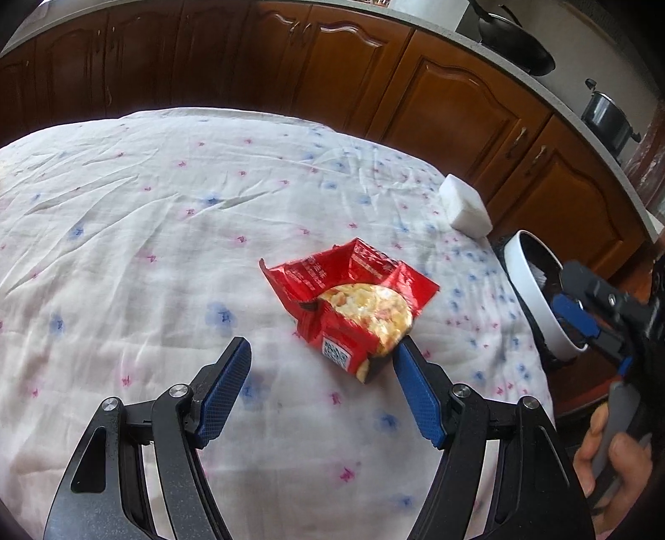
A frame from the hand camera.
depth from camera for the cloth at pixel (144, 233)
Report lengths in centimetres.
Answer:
About 13.4 centimetres.
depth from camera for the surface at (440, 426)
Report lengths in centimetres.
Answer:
About 6.4 centimetres.
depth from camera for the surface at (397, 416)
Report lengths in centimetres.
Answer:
About 12.3 centimetres.
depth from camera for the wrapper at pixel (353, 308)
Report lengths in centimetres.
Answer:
About 10.9 centimetres.
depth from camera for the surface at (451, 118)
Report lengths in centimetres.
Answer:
About 57.5 centimetres.
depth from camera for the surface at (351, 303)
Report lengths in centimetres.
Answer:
About 11.1 centimetres.
